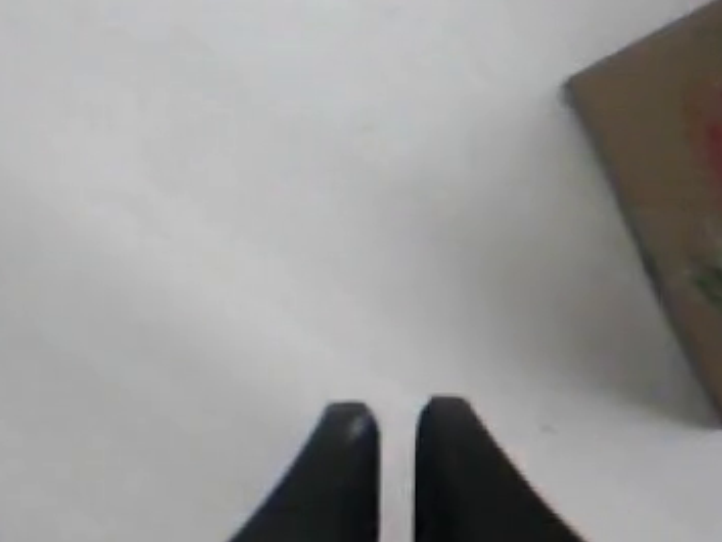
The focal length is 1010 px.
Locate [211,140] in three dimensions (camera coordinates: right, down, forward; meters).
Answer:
(-0.048, -0.042, 0.325)

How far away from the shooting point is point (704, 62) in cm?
22.4

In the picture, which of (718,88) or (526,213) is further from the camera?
(526,213)

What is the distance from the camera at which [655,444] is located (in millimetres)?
340

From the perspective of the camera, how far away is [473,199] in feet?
1.09

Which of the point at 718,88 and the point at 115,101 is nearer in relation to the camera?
the point at 718,88

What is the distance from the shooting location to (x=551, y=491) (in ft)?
1.11

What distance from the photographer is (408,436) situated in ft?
1.10

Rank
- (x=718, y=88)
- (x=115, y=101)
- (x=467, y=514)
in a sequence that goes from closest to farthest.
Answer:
1. (x=467, y=514)
2. (x=718, y=88)
3. (x=115, y=101)

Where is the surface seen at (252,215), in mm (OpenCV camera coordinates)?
(-35, -18, 327)

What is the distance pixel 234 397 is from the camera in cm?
32.8

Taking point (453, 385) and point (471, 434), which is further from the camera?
point (453, 385)

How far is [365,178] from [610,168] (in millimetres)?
80

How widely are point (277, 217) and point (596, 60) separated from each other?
11.8 centimetres

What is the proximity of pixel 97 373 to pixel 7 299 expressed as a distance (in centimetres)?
3.7

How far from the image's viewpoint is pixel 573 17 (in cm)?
33.3

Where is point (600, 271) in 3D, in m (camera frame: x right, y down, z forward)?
(0.080, 0.000, 0.335)

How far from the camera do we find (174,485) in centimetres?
32.8

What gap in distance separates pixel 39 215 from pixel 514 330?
0.518 ft

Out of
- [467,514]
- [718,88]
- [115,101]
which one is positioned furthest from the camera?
[115,101]

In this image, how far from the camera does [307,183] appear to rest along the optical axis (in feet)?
1.07

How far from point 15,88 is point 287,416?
0.14m

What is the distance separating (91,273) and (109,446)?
56mm
